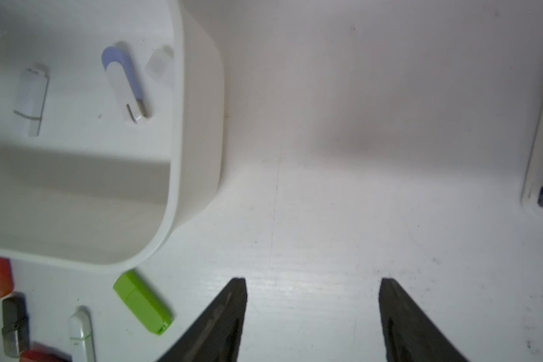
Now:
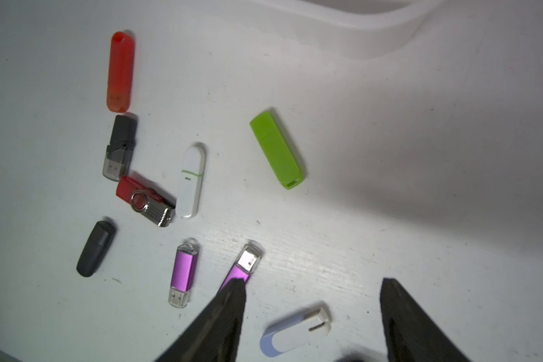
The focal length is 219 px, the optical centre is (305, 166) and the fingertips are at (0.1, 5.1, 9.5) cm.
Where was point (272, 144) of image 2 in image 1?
[135, 302]
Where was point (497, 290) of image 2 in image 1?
out of view
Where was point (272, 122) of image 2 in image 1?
[130, 282]
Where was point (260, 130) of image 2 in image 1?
[122, 292]
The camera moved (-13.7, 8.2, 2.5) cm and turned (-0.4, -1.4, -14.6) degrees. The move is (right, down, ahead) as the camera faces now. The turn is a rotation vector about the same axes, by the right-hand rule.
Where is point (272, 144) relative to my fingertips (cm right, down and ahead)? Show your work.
Same point in image 1: (135, 302)
Lens distortion: small
Without the rotation = (135, 302) rotated by (0.4, 1.4, 14.6) degrees = (116, 252)
Disparity in x = 116 − 272 = -156 px
Pixels from centre = 116 − 305 = -189 px
Depth = (focal length × move right − pixels from centre × move ahead) / disparity = (219 × (-13.7) − (-189) × 2.5) / (-156) = (-3000.3 − (-472.5)) / (-156) = -2527.8 / (-156) = 16.2 cm
Right of the camera = (x − centre x) × depth / focal length = (272 − 305) × 16.2 / 219 = -2.4 cm
Down from the camera = (y − centre y) × depth / focal length = (144 − 166) × 16.2 / 219 = -1.6 cm
From the fingertips = (right, down, depth) − fingertips = (-2.4, -1.6, 16.2) − (0.1, 5.1, 9.5) = (-2.5, -6.7, 6.7) cm
Would the fingertips close on that exact spot? no
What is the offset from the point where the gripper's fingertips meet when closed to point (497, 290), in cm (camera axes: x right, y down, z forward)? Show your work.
Same point in image 1: out of view, so can't triangulate
Depth ≈ 15.2 cm
Right of the camera ≈ 13.4 cm
Down from the camera ≈ 8.1 cm
From the fingertips = (right, down, depth) − fingertips = (13.4, 8.1, 15.2) − (0.1, 5.1, 9.5) = (13.3, 3.0, 5.7) cm
Would the fingertips close on that exact spot? no
